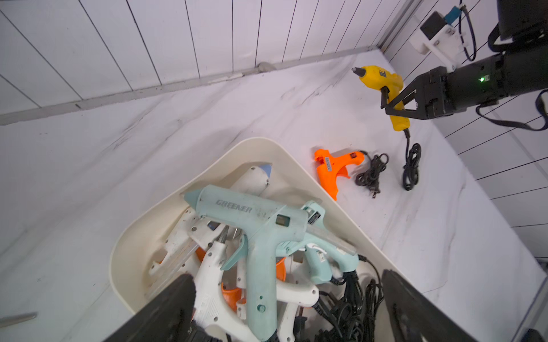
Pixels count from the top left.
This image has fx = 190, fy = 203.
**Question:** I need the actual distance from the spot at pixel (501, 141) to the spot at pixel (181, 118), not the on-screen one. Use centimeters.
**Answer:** My estimate is 74.2 cm.

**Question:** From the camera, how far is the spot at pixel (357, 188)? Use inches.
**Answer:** 16.0 in or so.

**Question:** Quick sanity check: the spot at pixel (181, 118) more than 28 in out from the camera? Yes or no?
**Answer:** no

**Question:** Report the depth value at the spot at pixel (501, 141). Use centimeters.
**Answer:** Approximately 47.2 cm.

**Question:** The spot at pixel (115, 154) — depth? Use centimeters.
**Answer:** About 31.2 cm from the camera.

